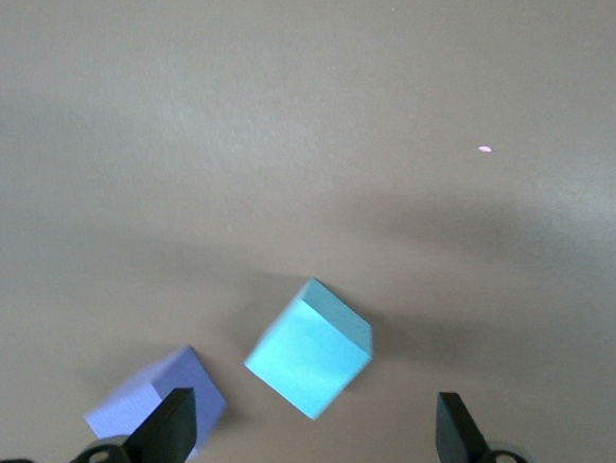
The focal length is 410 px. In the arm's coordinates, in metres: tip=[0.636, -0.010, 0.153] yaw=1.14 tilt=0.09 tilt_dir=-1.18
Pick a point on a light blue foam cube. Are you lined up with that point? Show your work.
Light blue foam cube: at (316, 345)
Where the gripper would land: (336, 328)
Error right in the image ≈ -0.013 m
Error up in the image ≈ -0.010 m
Image right, in the arm's axes = (cos(yaw), sin(yaw)) = (cos(1.14), sin(1.14)) = (0.418, 0.909)
Image up, in the arm's axes = (-sin(yaw), cos(yaw)) = (-0.909, 0.418)
Move = error right × image right + error up × image up = -0.013 × (0.418, 0.909) + (-0.010) × (-0.909, 0.418) = (0.004, -0.016) m
Target = tip + move = (0.636, -0.010) + (0.004, -0.016) = (0.640, -0.026) m
Distance to move = √(0.004² + (-0.016)²) = 0.016 m
Lined up (within 0.02 m)? 0.016 < 0.02, so yes
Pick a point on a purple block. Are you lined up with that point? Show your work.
Purple block: at (128, 406)
Where the gripper would land: (336, 328)
Error right in the image ≈ -0.144 m
Error up in the image ≈ -0.055 m
Image right, in the arm's axes = (cos(yaw), sin(yaw)) = (cos(1.14), sin(1.14)) = (0.418, 0.909)
Image up, in the arm's axes = (-sin(yaw), cos(yaw)) = (-0.909, 0.418)
Move = error right × image right + error up × image up = -0.144 × (0.418, 0.909) + (-0.055) × (-0.909, 0.418) = (-0.010, -0.154) m
Target = tip + move = (0.636, -0.010) + (-0.010, -0.154) = (0.626, -0.164) m
Distance to move = √((-0.010)² + (-0.154)²) = 0.154 m
Lined up (within 0.02 m)? 0.154 ≥ 0.02, so no
